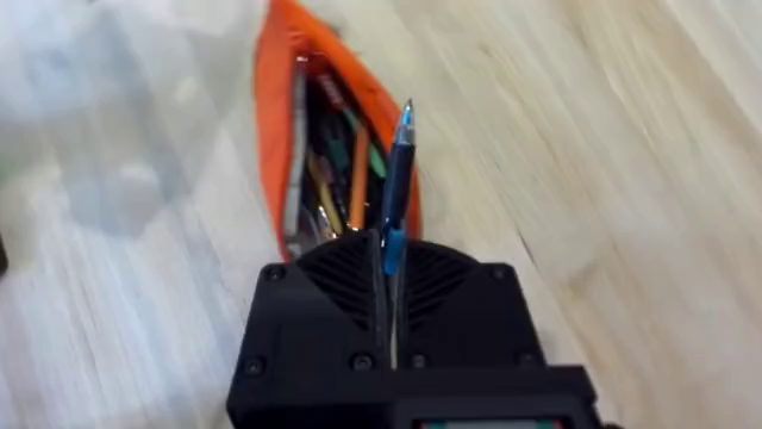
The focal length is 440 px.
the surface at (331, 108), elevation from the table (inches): 1.9
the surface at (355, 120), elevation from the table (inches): 1.6
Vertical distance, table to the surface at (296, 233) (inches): 3.4
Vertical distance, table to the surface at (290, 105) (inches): 3.3
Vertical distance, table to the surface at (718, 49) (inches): 0.0
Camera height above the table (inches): 13.7
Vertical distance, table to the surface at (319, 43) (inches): 3.7
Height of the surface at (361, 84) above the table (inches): 3.6
